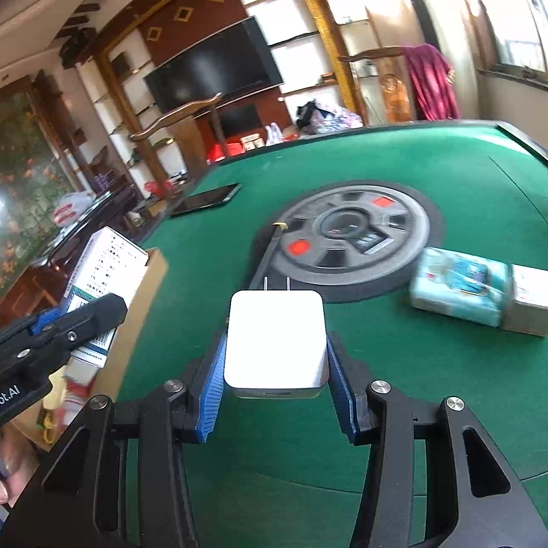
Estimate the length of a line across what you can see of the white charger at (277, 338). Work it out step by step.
Physical size ≈ 4.2 cm
Edges: (227, 338), (326, 338)
Size in the image = 326 - 227 = 99 px
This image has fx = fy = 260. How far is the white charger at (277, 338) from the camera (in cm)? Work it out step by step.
Depth = focal length × physical size / size in the image = 260 × 4.2 / 99 = 11.0 cm
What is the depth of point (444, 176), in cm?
29.0
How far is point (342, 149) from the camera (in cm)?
47.5
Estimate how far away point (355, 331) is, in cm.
18.5
